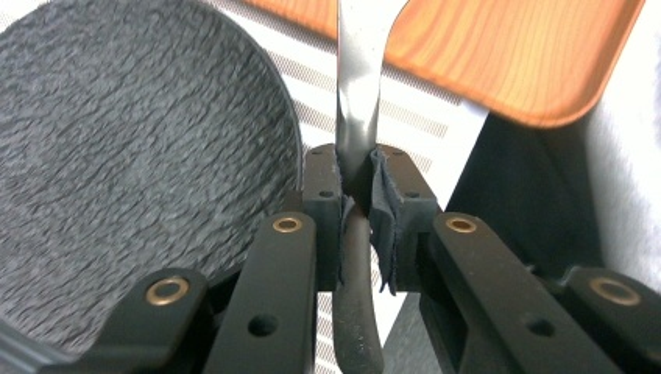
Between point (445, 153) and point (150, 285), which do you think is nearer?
point (150, 285)

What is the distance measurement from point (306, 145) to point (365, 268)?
0.382 ft

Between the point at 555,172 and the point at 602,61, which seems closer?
the point at 602,61

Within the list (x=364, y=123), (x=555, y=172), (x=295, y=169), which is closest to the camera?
(x=364, y=123)

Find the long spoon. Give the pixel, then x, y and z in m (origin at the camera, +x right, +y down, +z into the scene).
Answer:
[357,117], at (0.008, -0.021, 0.103)

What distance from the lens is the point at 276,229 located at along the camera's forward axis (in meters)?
0.077

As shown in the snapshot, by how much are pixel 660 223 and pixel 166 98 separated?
32.7 cm

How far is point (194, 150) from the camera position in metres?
0.200

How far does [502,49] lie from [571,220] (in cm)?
16.4

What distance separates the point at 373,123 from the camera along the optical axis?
0.344 feet

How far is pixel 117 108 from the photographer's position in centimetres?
20.1

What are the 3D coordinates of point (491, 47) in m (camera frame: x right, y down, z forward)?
(0.096, -0.084, 0.201)

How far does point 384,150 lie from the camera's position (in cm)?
10.9

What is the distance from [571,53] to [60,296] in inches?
13.09

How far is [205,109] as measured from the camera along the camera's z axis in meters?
0.199

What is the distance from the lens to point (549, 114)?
7.70 inches

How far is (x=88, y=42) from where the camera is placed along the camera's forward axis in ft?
0.653

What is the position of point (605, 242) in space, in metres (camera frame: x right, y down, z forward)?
(0.213, 0.043, 0.260)
